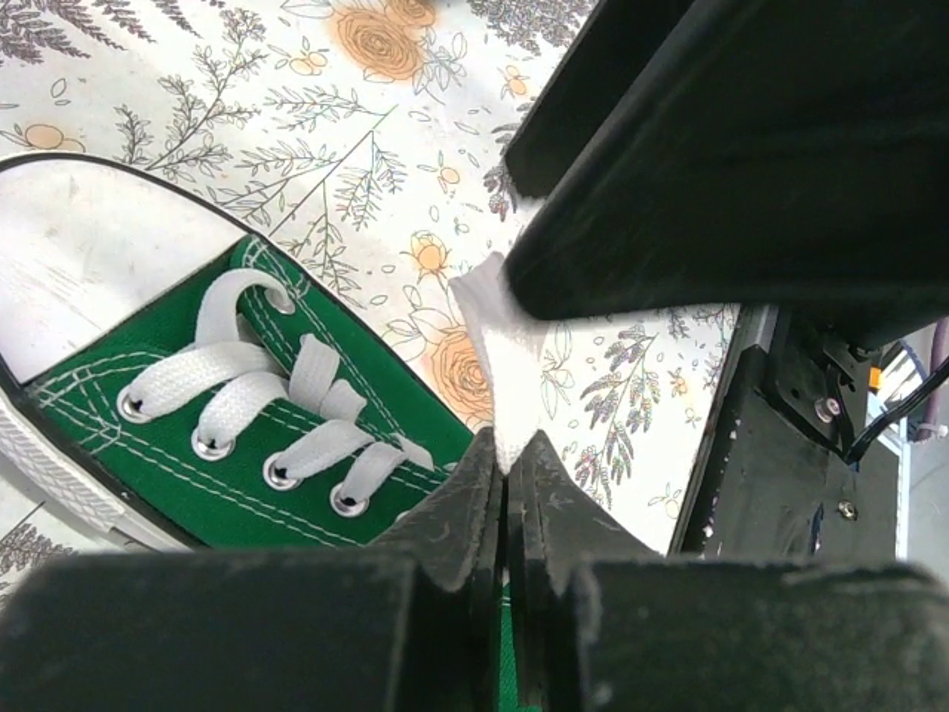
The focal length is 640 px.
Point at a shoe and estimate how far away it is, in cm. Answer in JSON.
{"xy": [178, 384], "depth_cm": 14.6}
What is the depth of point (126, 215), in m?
0.165
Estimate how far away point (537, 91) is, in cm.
35.4
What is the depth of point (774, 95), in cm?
7.7
